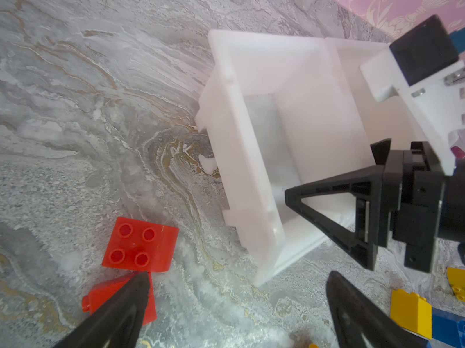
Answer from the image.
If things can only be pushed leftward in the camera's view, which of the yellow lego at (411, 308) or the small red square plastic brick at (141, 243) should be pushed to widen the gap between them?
The small red square plastic brick.
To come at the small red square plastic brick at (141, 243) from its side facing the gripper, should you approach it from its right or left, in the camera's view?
Right.
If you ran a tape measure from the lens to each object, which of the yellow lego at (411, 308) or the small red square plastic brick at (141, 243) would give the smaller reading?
The small red square plastic brick.
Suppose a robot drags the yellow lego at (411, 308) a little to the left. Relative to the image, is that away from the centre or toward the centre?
Toward the centre.
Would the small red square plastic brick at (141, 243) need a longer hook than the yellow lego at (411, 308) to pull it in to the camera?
No.
